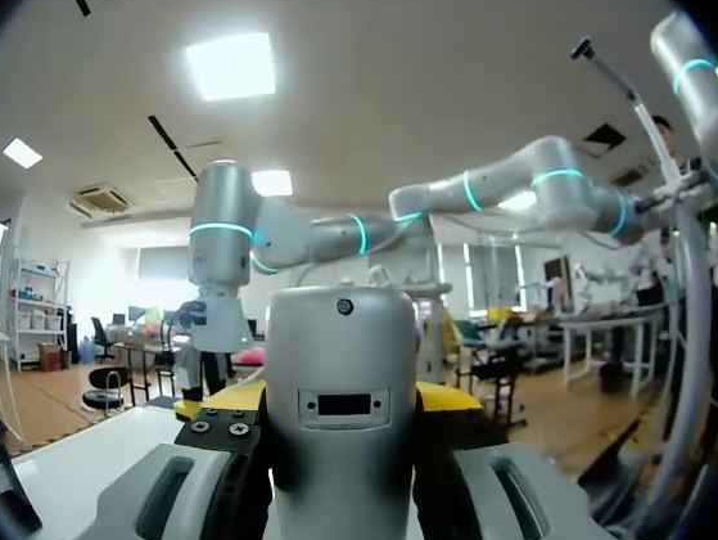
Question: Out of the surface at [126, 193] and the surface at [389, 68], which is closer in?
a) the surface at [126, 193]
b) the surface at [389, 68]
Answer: b)

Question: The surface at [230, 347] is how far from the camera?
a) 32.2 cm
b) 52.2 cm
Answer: a)

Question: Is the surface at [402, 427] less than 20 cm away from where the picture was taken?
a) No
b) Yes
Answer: b)

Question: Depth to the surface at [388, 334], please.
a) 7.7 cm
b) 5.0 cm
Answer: a)

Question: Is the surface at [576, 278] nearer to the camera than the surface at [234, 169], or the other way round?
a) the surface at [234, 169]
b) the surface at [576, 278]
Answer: a)

